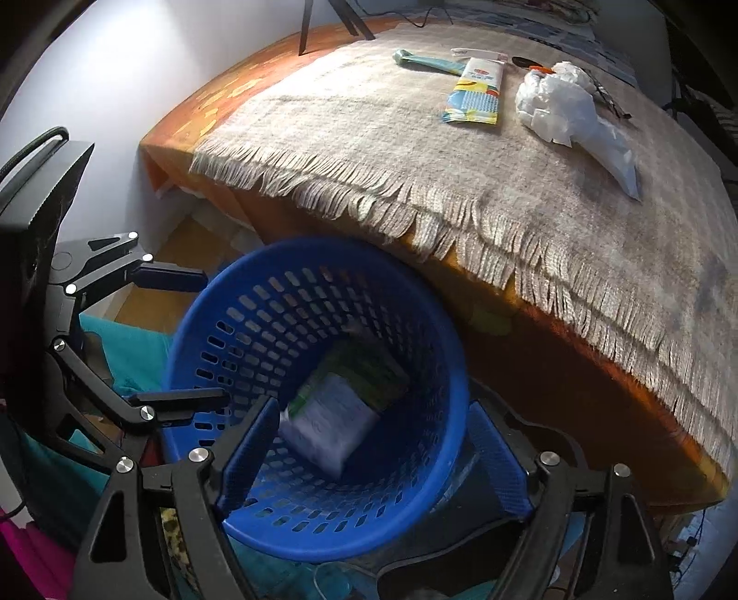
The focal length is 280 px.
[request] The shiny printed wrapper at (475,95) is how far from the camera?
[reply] around 16.2 cm
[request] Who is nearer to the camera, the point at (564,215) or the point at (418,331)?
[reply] the point at (564,215)
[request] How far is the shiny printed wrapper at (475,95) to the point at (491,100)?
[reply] around 1.4 cm
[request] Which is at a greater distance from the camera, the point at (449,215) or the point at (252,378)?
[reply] the point at (252,378)
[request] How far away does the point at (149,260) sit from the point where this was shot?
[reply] around 14.2 cm
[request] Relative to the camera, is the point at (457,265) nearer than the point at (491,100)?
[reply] yes
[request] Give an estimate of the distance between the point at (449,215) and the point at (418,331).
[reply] around 10.5 cm
